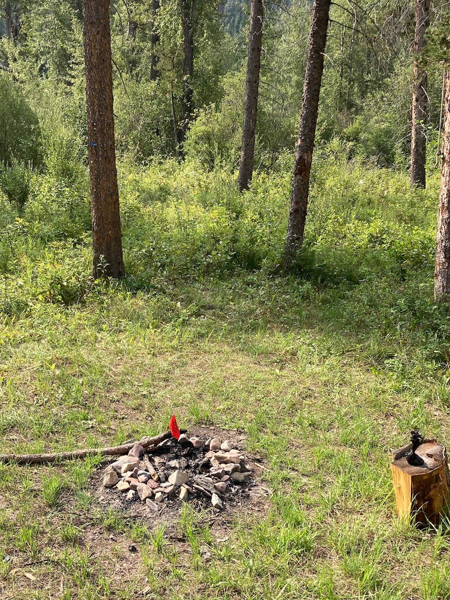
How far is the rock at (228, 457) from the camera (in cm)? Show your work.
Edge pixels: (213, 456), (242, 456)
Real size ~ 22.3 cm
Apparent size = 242 - 213 = 29 px
Focal length ~ 510 px
Depth = focal length * real size / apparent size = 510 * 22.3 / 29 = 392.2 cm
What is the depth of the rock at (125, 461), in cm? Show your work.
Edge pixels: (112, 468), (138, 458)
Real size ~ 21.4 cm
Apparent size = sqrt((138 - 112)**2 + (468 - 458)**2) = 28 px
Depth = focal length * real size / apparent size = 510 * 21.4 / 28 = 389.8 cm
